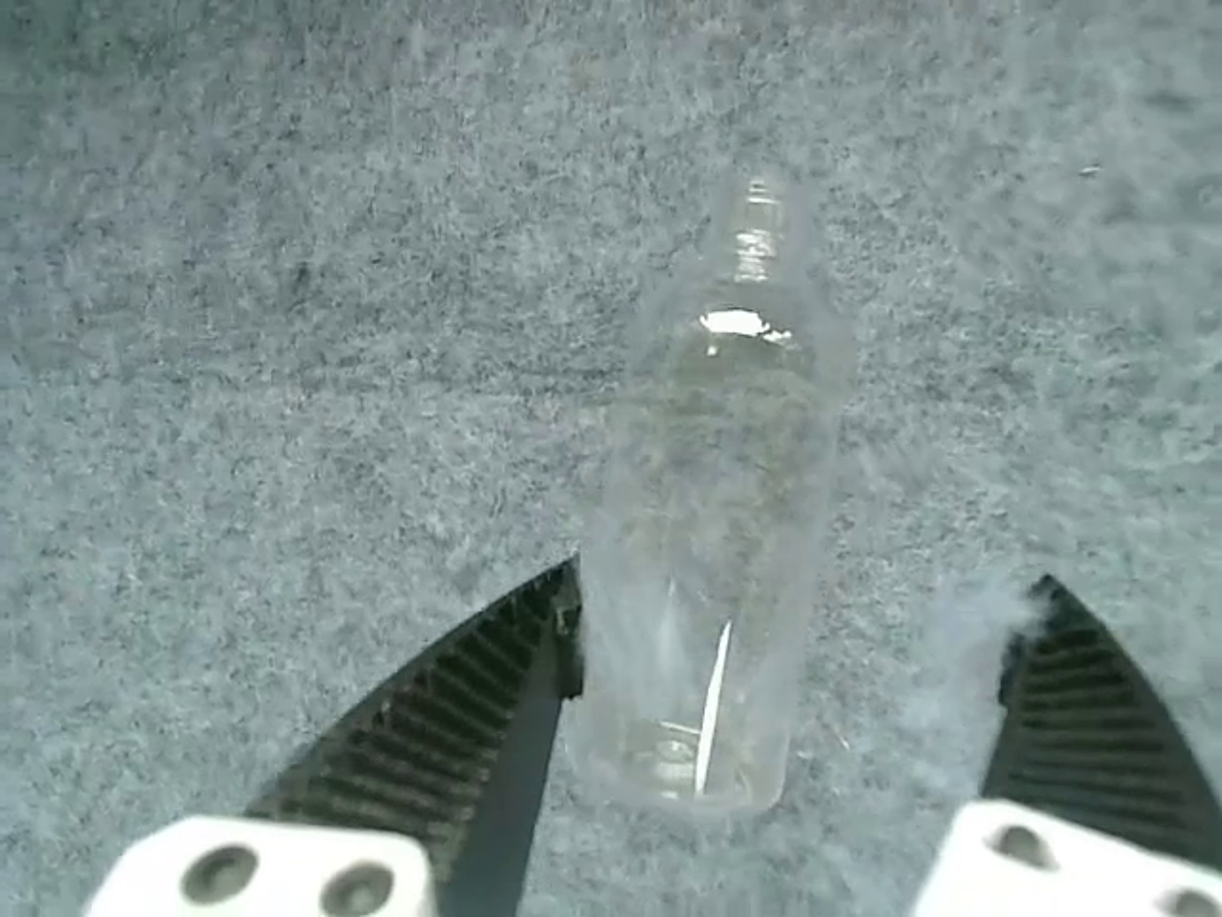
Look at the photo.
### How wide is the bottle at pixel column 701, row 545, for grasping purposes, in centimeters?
4.8 cm

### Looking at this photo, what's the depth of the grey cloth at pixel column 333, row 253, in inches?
The camera is 8.1 in from the grey cloth at pixel column 333, row 253.

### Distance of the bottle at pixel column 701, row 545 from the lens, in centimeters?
The bottle at pixel column 701, row 545 sits about 18.2 cm away.

